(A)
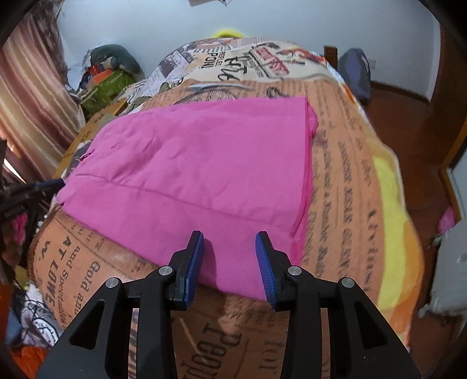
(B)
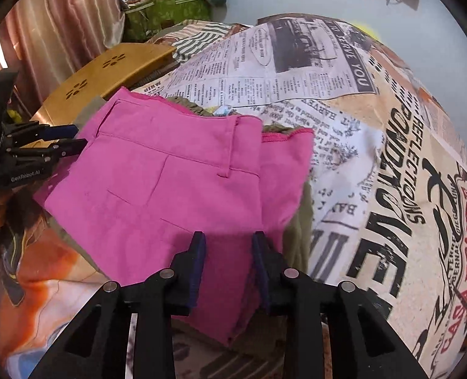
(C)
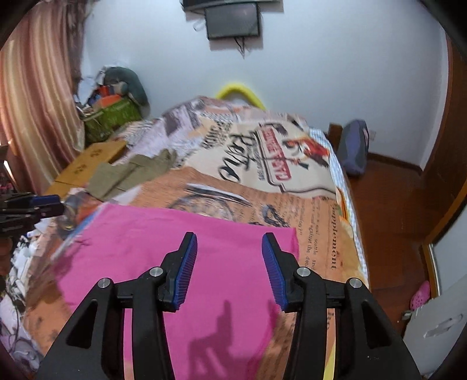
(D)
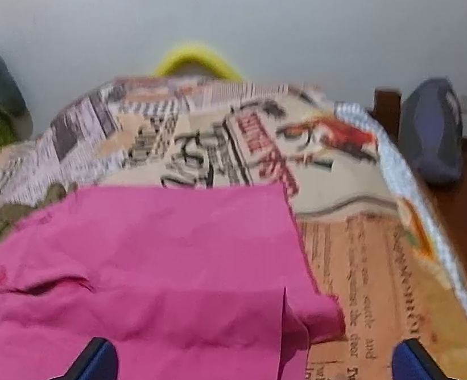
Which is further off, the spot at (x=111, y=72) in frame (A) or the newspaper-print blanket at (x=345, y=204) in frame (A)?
spot at (x=111, y=72) in frame (A)

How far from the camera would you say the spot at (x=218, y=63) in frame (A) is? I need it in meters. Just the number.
0.500

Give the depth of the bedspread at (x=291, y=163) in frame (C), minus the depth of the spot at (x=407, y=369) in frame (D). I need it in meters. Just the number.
0.343

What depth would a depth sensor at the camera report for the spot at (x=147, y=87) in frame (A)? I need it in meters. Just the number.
0.575

